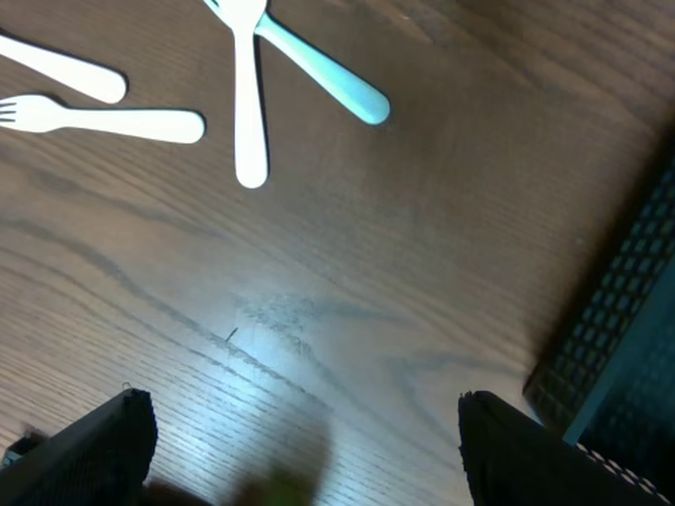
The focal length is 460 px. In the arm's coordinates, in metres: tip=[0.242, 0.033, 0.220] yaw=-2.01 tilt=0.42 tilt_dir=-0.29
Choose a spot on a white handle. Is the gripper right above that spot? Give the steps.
White handle: pixel (93, 79)
Going straight down, the gripper lands at: (321, 289)
Gap right in the image ≈ -0.169 m
Gap up in the image ≈ 0.150 m
Image right, in the arm's axes = (cos(yaw), sin(yaw)) = (cos(-2.01), sin(-2.01)) = (-0.425, -0.905)
Image up, in the arm's axes = (-sin(yaw), cos(yaw)) = (0.905, -0.425)
Move = gap right × image right + gap up × image up = -0.169 × (-0.425, -0.905) + 0.150 × (0.905, -0.425) = (0.208, 0.089) m
Target = tip + move = (0.242, 0.033) + (0.208, 0.089) = (0.450, 0.122) m
Distance to move = √(0.208² + 0.089²) = 0.226 m
Lined up (within 0.02 m)? 0.226 ≥ 0.02, so no
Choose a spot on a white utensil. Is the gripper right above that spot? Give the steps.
White utensil: pixel (31, 113)
Going straight down, the gripper lands at: (321, 289)
Gap right in the image ≈ -0.217 m
Gap up in the image ≈ 0.126 m
Image right, in the arm's axes = (cos(yaw), sin(yaw)) = (cos(-2.01), sin(-2.01)) = (-0.425, -0.905)
Image up, in the arm's axes = (-sin(yaw), cos(yaw)) = (0.905, -0.425)
Move = gap right × image right + gap up × image up = -0.217 × (-0.425, -0.905) + 0.126 × (0.905, -0.425) = (0.206, 0.143) m
Target = tip + move = (0.242, 0.033) + (0.206, 0.143) = (0.448, 0.176) m
Distance to move = √(0.206² + 0.143²) = 0.251 m
Lined up (within 0.02 m)? 0.251 ≥ 0.02, so no
